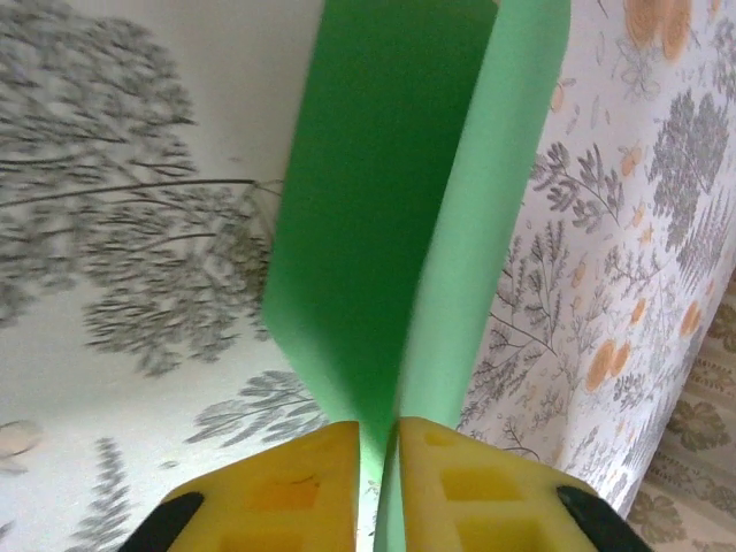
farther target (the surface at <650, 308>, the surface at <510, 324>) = The surface at <650, 308>.
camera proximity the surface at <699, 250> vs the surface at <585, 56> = The surface at <585, 56>.
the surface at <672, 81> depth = 24cm.
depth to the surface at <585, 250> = 23cm.
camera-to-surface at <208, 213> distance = 9cm.
